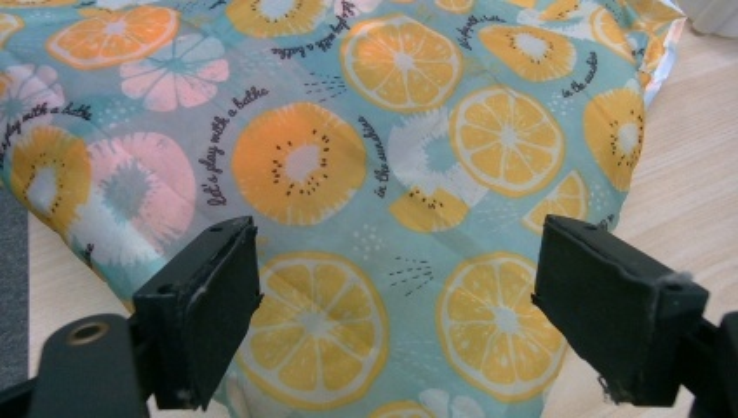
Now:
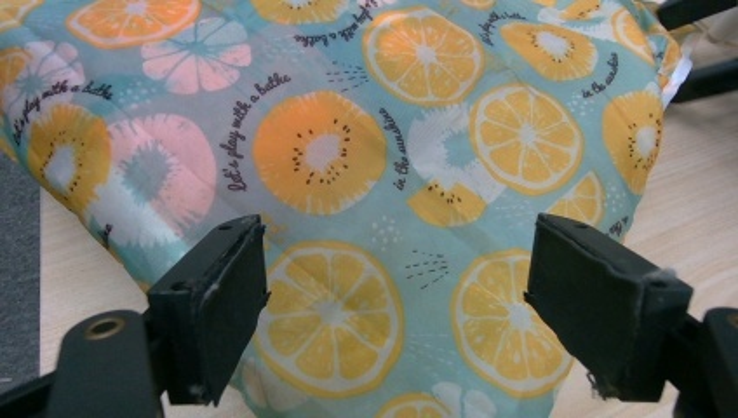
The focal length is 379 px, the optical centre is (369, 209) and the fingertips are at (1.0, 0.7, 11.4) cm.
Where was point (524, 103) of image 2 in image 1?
[504, 105]
